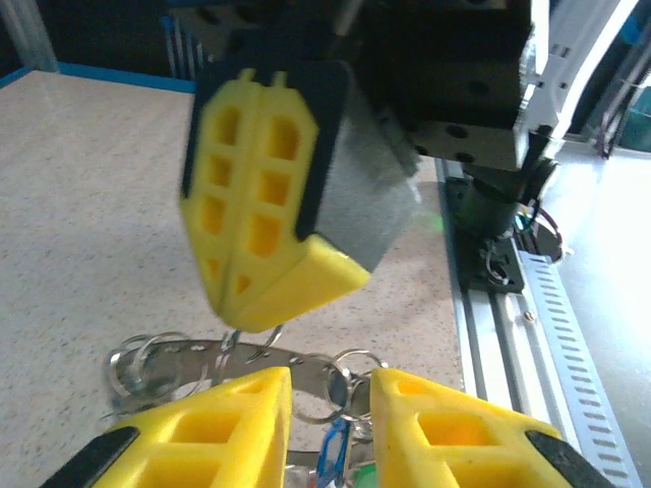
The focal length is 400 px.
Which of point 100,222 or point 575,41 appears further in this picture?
point 100,222

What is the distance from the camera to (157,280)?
0.390 meters

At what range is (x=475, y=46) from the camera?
3.54 inches

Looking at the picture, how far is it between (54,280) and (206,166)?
36.0cm

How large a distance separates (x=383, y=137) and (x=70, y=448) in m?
0.315

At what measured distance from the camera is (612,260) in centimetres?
48.1

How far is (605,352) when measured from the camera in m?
0.383

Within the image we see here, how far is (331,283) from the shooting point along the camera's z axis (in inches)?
3.94

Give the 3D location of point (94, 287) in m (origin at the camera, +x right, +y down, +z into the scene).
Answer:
(-0.222, 0.042, 0.377)

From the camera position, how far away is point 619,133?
65.8cm

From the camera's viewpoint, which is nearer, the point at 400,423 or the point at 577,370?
the point at 400,423

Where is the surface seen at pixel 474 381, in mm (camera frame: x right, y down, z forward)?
(131, 121, 346)

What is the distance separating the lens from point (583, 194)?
57.8 cm

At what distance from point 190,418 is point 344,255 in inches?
1.95

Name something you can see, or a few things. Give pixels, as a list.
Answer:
- keyring (193,356)

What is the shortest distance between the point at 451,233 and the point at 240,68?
42.5 cm

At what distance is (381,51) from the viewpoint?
9.7 centimetres

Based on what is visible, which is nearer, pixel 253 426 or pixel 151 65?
pixel 253 426
